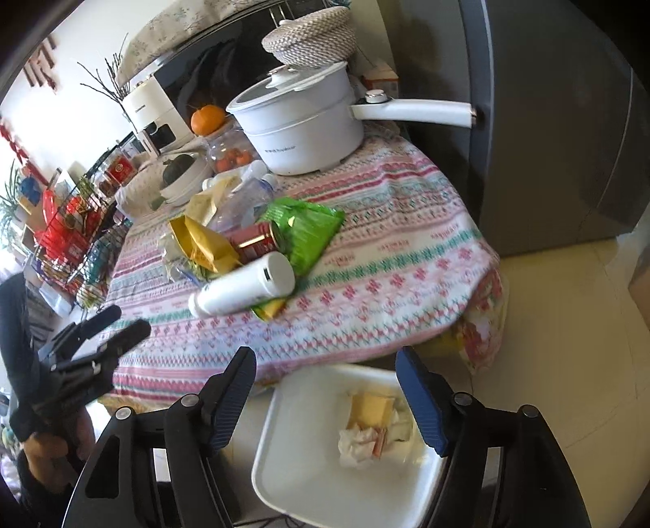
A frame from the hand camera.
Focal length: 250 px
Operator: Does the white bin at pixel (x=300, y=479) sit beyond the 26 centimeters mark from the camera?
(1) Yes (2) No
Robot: 1
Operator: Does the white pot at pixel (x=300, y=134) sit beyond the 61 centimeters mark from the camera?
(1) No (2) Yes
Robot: 1
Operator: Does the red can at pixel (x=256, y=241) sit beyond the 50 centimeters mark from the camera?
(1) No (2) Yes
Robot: 1
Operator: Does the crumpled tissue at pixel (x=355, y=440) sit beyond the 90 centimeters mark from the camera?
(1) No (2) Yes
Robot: 1
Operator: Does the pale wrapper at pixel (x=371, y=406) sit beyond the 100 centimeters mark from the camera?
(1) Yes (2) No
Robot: 2
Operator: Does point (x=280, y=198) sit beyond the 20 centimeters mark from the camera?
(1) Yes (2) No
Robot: 1
